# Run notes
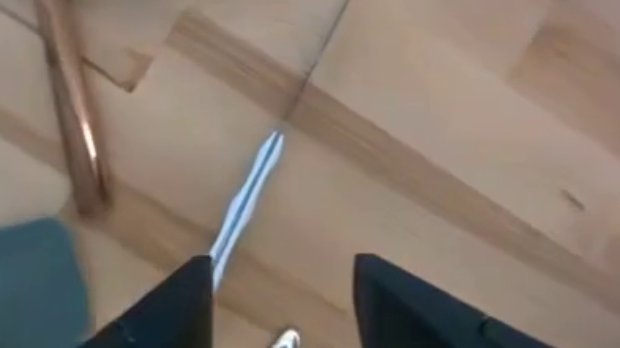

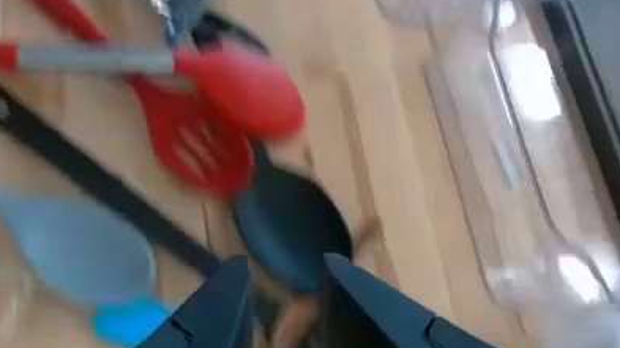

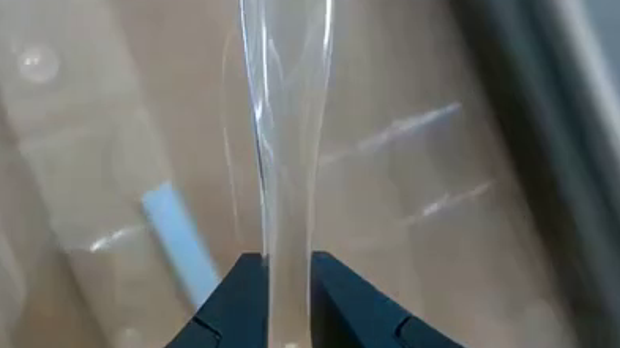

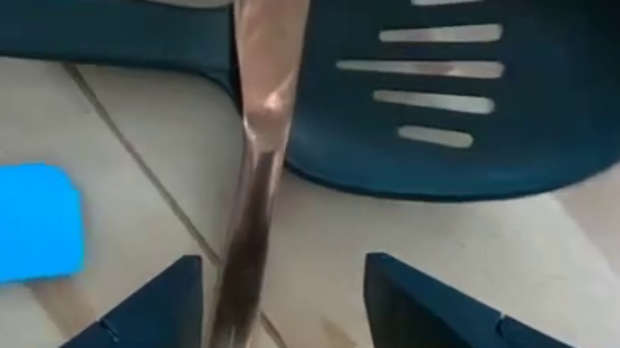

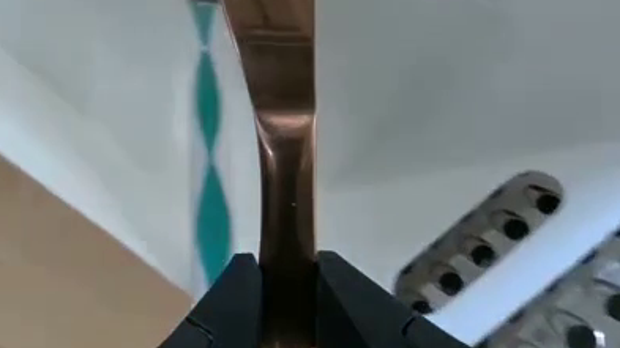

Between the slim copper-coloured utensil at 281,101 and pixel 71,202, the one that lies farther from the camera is pixel 71,202.
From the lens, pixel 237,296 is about 8.3 cm away.
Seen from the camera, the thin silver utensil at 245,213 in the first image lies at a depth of 21.2 cm.
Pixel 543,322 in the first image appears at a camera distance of 22.7 cm.
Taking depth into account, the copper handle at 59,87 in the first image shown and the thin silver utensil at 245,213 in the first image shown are 9.2 cm apart.
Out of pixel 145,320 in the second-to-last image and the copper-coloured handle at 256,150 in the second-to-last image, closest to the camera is pixel 145,320 in the second-to-last image.
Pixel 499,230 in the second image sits 42.7 cm from the camera.
